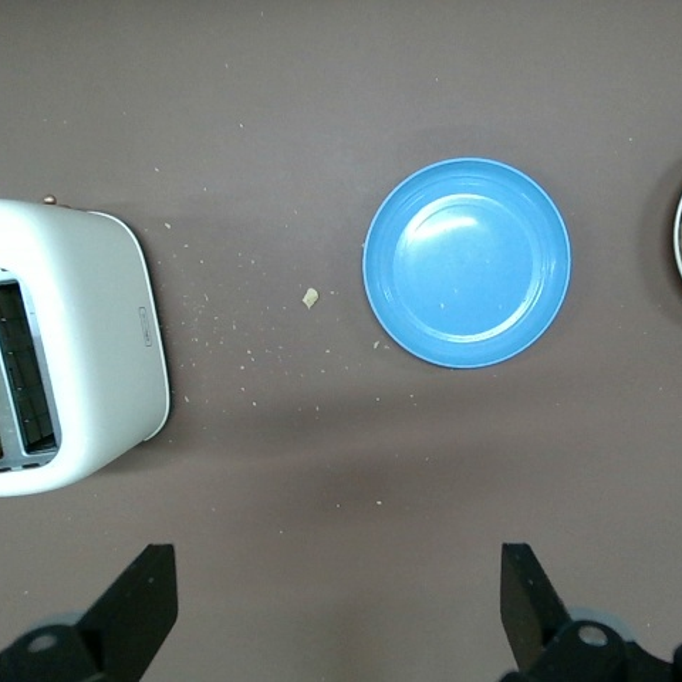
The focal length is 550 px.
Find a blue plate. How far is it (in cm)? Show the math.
Pixel: (466, 247)
Edges: (467, 158), (467, 367)
Apparent size = 367 - 158 = 209 px
True size ~ 20.0 cm
Depth = focal length * true size / apparent size = 550 * 20.0 / 209 = 52.6 cm
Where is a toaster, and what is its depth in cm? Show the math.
Pixel: (50, 280)
Edges: (13, 201), (69, 482)
Apparent size = sqrt((69 - 13)**2 + (482 - 201)**2) = 287 px
True size ~ 21.0 cm
Depth = focal length * true size / apparent size = 550 * 21.0 / 287 = 40.2 cm
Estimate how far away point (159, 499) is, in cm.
58.2
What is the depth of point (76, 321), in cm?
40.7
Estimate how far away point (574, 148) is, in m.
0.536
